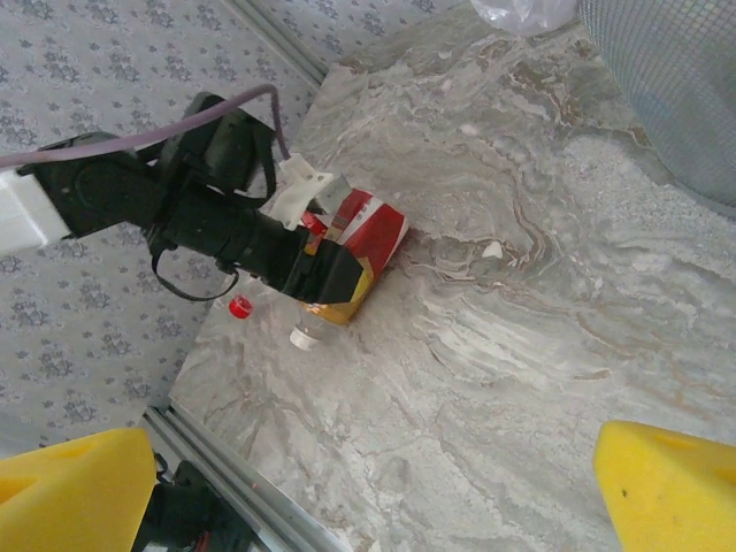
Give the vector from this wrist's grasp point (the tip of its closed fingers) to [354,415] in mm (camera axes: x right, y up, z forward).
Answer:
(-16, -103, 353)

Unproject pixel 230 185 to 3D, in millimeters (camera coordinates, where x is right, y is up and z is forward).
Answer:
(-110, 72, 356)

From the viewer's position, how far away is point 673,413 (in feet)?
0.89

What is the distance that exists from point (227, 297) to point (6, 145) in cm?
37.2

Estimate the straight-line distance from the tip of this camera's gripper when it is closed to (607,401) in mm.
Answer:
264

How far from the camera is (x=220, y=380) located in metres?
0.65

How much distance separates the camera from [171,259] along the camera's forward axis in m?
0.79

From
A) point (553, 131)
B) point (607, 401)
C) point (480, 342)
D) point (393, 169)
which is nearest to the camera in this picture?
point (607, 401)

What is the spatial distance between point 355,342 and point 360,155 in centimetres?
30.4

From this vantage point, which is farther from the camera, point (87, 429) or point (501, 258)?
point (87, 429)

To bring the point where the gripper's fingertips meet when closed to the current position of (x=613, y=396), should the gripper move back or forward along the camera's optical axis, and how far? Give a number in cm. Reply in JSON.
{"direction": "forward", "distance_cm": 20.4}

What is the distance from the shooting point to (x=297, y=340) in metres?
0.52

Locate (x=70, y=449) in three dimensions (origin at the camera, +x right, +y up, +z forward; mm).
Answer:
(-54, -31, 81)

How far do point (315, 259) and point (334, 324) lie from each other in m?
0.13

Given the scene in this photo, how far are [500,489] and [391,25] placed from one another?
72.9 cm

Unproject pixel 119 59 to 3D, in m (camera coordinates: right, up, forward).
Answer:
(-0.399, 0.346, 0.707)

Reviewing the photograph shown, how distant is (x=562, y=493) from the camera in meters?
0.29

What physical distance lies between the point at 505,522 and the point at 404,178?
1.296ft

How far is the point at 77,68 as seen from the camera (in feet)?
2.21

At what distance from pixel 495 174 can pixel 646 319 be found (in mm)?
216

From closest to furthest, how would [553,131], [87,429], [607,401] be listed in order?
[607,401]
[553,131]
[87,429]

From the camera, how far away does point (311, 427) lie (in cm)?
48.0

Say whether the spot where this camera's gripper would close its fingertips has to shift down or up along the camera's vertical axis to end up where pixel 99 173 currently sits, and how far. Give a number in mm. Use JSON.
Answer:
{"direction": "up", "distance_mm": 107}

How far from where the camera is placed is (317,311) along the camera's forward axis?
0.48 metres

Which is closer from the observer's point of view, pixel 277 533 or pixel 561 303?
pixel 561 303

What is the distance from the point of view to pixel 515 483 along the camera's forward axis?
0.32 metres

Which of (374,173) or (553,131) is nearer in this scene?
(553,131)
